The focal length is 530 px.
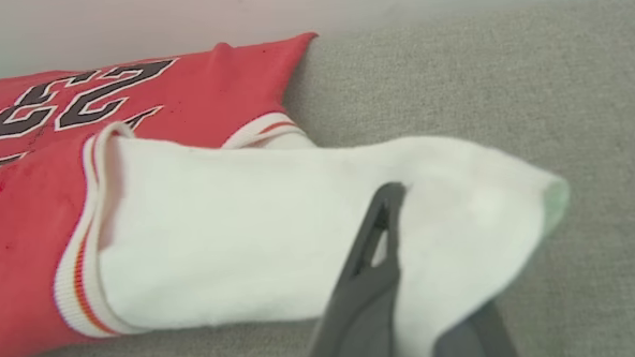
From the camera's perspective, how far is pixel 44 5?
0.485 meters

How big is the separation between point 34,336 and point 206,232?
0.071 m

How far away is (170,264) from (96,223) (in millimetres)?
27

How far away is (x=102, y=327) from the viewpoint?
0.493 feet

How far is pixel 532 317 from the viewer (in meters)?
0.157

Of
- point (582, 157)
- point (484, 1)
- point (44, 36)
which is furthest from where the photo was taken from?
point (44, 36)

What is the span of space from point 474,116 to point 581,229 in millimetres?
72

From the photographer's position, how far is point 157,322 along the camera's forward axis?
144 millimetres

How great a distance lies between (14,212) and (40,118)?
0.513ft

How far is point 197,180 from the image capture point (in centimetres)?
14.3

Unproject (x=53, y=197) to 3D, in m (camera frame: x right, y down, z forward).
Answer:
(-0.078, 0.006, 0.170)

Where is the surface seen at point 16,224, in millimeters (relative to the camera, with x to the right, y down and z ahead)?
(-93, 14, 180)

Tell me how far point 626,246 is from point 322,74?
0.173 m

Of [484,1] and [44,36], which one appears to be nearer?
[484,1]

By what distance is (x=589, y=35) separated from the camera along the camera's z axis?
23.8 centimetres

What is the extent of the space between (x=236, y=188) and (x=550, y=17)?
0.208m

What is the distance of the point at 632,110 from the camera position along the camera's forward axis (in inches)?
7.65

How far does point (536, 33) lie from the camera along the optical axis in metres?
0.251

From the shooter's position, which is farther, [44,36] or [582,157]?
[44,36]

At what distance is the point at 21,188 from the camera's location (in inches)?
7.33

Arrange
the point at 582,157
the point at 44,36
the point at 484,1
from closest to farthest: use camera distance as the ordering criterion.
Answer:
the point at 582,157
the point at 484,1
the point at 44,36

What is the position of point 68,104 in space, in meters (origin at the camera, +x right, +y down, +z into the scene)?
(-0.139, -0.042, 0.321)
